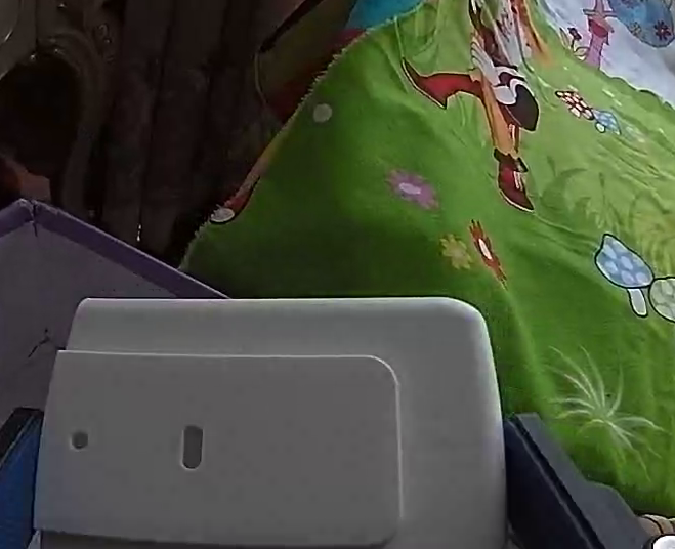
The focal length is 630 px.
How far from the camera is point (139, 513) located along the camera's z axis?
0.095 meters

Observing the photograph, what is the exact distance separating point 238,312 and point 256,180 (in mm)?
184

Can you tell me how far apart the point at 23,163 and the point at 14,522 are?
1.072 meters

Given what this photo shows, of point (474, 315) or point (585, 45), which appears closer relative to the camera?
point (474, 315)

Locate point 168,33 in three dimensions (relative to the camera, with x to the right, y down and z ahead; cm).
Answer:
(-18.6, -27.0, 65.4)

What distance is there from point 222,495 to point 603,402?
0.243 metres

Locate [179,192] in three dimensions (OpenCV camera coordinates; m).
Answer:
(-0.211, -0.110, 0.827)

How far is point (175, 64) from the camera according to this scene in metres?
0.685

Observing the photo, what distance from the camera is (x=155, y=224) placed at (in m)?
0.872

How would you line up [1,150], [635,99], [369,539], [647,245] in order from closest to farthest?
[369,539] → [647,245] → [635,99] → [1,150]

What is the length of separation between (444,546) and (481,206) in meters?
0.247

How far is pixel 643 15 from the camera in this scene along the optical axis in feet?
2.061

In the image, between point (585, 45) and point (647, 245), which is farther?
point (585, 45)

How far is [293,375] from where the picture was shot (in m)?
0.107

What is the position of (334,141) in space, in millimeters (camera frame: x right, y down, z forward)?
(-1, -60, 285)

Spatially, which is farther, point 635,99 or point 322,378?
point 635,99

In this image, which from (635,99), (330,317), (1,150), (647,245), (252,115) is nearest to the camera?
(330,317)

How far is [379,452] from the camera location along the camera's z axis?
0.331ft

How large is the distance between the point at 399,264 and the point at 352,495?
18.0cm

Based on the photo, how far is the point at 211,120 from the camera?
763 millimetres

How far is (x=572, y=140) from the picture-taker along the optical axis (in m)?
0.433

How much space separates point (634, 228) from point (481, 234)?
0.155 m

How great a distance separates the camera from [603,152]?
0.444 m
